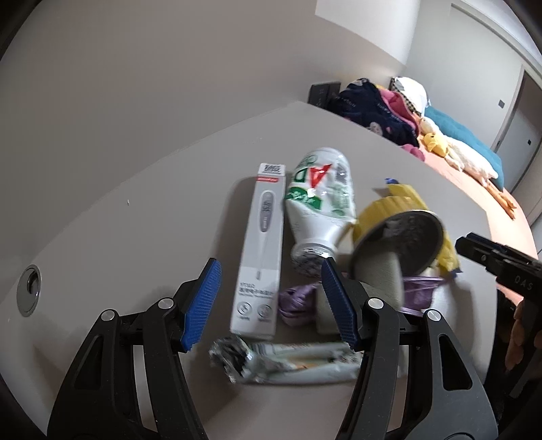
Q1. what depth is the point at x=412, y=73 at
Answer in meters. Leave out the unit.
A1. 1.714

Q2. Need the camera-distance difference: the point at x=323, y=164 minus the point at x=276, y=295. Answer in meters. Leave out the unit.
A2. 0.076

Q3. Judging from the image, how far is the point at x=323, y=164 from the point at x=112, y=212 (meters)? Leave out the unit.
A3. 0.231

Q4. What's the z-distance of the point at x=219, y=81 from the camera (meters)? Leave out the unit.
A4. 0.239

Q5. How far is it from the point at x=412, y=73 over to the point at x=307, y=382 (meters)? Leave out the unit.
A5. 3.038

Q6. Checking: how far is the point at x=357, y=320 from the point at x=219, y=81 (meters)? Leave out the unit.
A6. 0.302

Q7. How far from the camera would you say the point at x=307, y=382 is (meters)? Leave out the unit.
A7. 0.106

